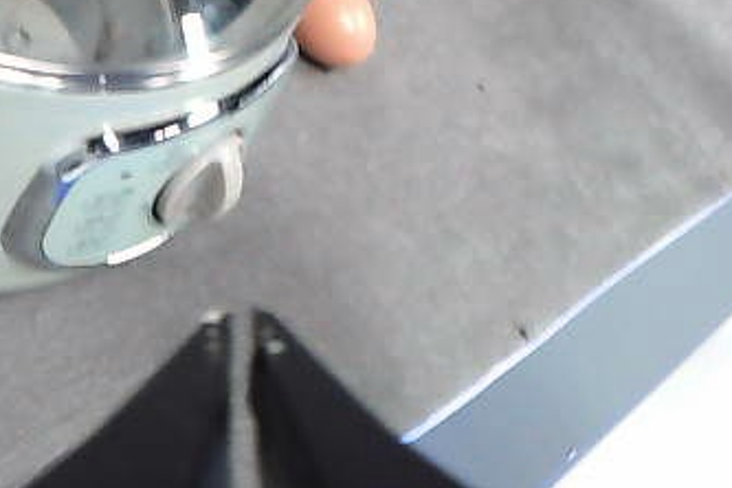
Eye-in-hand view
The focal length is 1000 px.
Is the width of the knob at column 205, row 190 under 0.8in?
no
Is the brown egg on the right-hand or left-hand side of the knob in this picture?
right
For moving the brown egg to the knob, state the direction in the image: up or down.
down
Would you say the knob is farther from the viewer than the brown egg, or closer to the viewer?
closer
